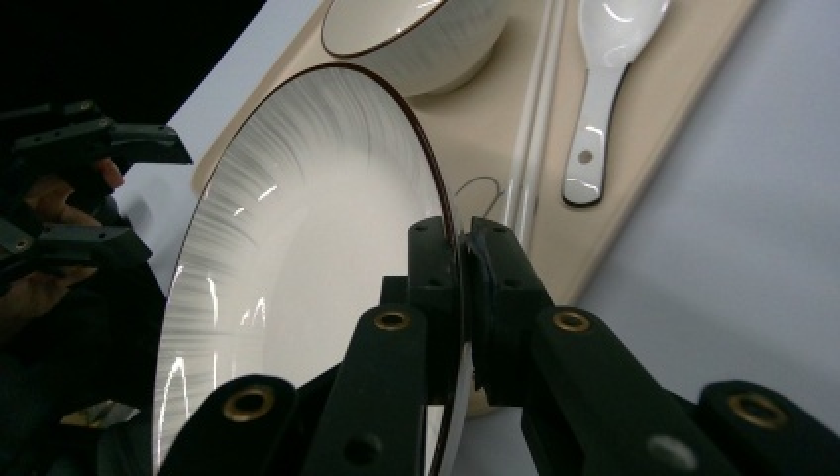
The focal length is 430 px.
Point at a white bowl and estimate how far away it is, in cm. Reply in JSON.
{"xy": [420, 42], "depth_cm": 21.0}
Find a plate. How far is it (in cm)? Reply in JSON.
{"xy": [325, 183], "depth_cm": 20.4}
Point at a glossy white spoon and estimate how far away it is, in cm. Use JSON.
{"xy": [619, 22], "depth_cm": 20.4}
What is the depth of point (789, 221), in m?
0.144
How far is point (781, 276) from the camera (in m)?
0.137
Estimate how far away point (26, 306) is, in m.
0.270
